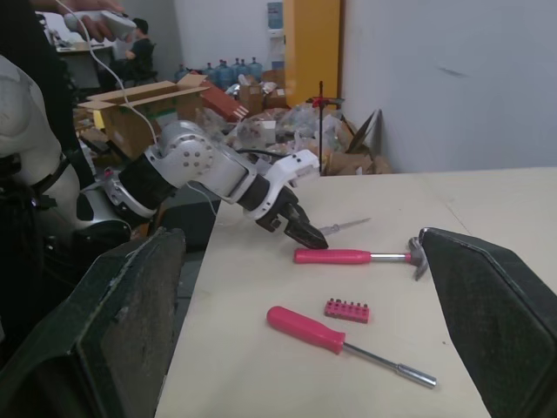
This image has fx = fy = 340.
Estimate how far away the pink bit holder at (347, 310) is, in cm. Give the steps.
True span: about 4.8 cm
Opposite edges: (326, 306), (369, 314)
Span in the image = sqrt((369 - 326)^2 + (314 - 306)^2) = 44 px
Distance = focal length * true span / span in the image = 340 * 4.8 / 44 = 37.1 cm
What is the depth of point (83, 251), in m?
0.37
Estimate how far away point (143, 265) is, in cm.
7.0
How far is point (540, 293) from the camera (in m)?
0.06
